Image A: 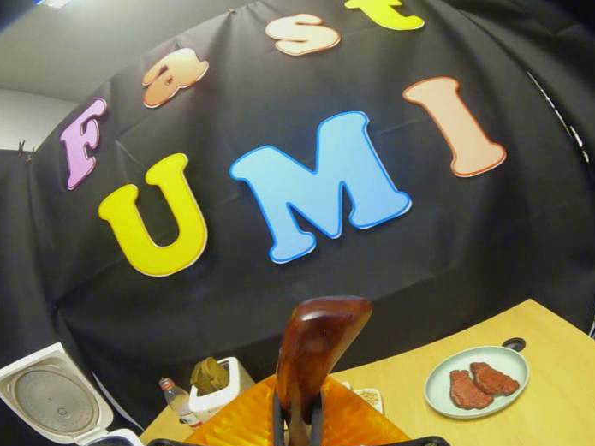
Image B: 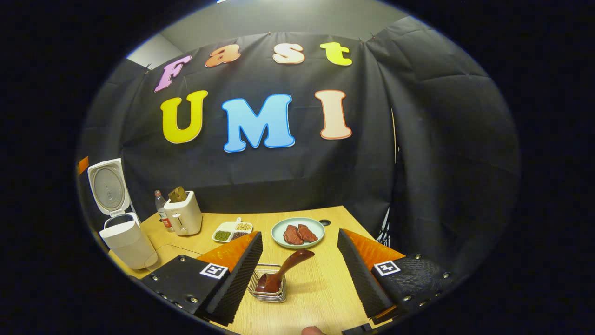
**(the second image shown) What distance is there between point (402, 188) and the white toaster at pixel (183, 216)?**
Around 106.1 centimetres.

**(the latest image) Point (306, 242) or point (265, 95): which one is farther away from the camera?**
Point (265, 95).

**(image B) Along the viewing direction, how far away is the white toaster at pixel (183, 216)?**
Around 43.9 centimetres.

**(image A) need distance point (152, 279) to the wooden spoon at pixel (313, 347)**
Around 73.7 centimetres.

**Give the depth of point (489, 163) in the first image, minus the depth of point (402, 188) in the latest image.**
-14.1 centimetres.

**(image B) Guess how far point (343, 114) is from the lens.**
Around 69.4 centimetres.

